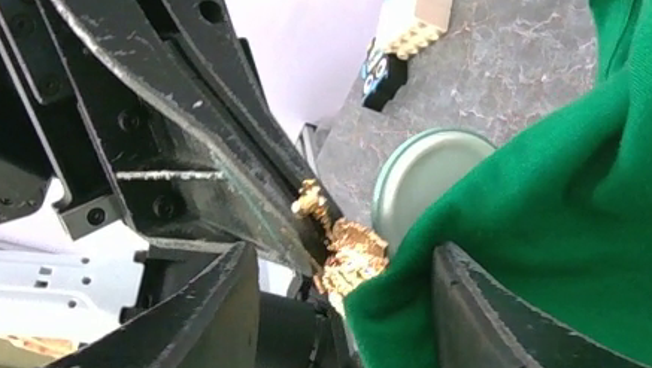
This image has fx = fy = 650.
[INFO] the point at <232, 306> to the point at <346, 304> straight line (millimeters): 37
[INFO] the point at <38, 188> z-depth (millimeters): 302
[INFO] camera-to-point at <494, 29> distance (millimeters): 419
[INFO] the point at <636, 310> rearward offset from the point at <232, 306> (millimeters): 37
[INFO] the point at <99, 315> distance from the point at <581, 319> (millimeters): 372
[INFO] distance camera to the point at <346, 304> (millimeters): 144
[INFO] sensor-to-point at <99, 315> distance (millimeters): 447
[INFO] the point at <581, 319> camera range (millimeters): 150
